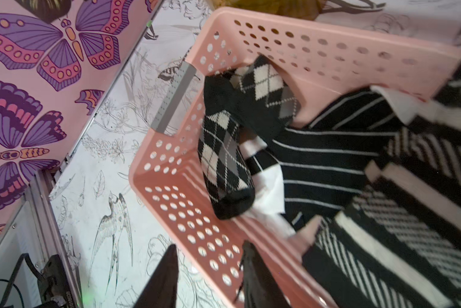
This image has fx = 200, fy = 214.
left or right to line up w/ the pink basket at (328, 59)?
right
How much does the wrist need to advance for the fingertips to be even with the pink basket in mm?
about 135 mm
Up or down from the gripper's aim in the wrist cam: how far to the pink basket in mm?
up by 66 mm
